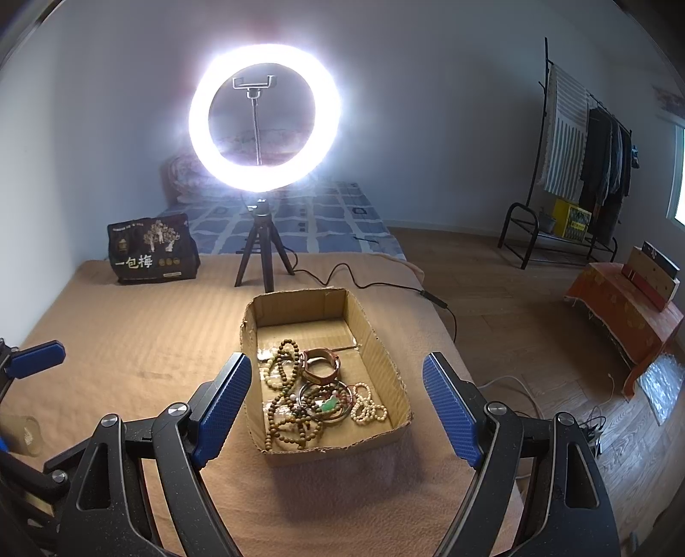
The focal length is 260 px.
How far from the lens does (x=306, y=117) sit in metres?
0.347

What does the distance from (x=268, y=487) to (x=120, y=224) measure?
24.08 inches

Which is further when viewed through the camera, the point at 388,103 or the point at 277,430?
the point at 388,103

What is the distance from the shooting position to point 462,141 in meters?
1.490

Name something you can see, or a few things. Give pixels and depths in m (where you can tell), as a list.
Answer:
- wooden floor (535, 321): 0.992 m
- green stone (330, 405): 0.310 m
- black snack bag (150, 253): 0.498 m
- brown leather bracelet (321, 364)
- shallow cardboard box (385, 364): 0.324 m
- lit ring light (263, 116)

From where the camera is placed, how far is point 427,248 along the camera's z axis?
157.5 centimetres

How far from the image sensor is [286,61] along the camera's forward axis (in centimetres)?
28.9

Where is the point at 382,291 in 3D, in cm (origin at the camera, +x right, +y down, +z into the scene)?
(9.6, 1.5, 55.8)

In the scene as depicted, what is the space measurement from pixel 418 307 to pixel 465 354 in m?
0.476

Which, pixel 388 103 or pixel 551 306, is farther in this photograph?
pixel 388 103

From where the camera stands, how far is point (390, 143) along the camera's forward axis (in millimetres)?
1518

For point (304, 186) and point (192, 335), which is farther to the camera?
point (304, 186)

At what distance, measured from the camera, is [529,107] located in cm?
126.4

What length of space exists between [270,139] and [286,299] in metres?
0.268

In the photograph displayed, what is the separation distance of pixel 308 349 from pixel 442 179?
173.0 centimetres

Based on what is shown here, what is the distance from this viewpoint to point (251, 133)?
1.216 ft

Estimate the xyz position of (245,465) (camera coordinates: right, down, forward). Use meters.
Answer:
(-0.106, 0.209, 0.240)

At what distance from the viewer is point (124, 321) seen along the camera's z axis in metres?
0.407
